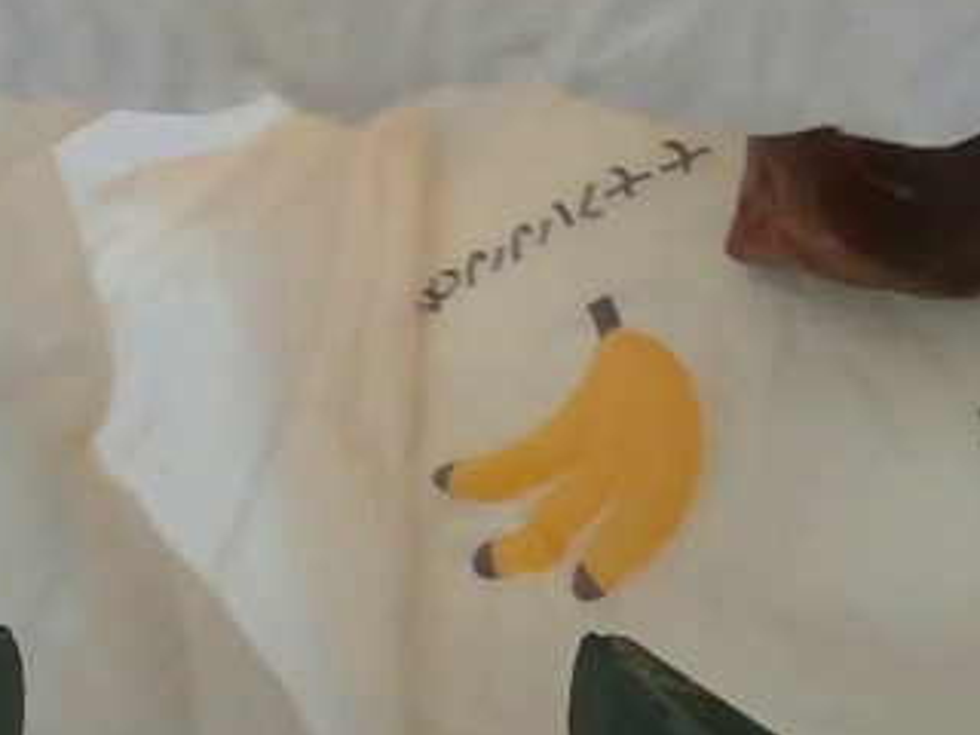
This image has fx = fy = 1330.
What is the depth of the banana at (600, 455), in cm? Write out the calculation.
Actual span ≈ 5.6 cm
Edges: (488, 578), (685, 364)
Span in pixels = √((685 − 488)² + (578 − 364)²) = 291 px
Depth = focal length × actual span ÷ span in pixels = 1330 × 5.6 ÷ 291 = 25.6 cm
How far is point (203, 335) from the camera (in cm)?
34.8
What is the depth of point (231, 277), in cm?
34.7
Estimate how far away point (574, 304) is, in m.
0.27
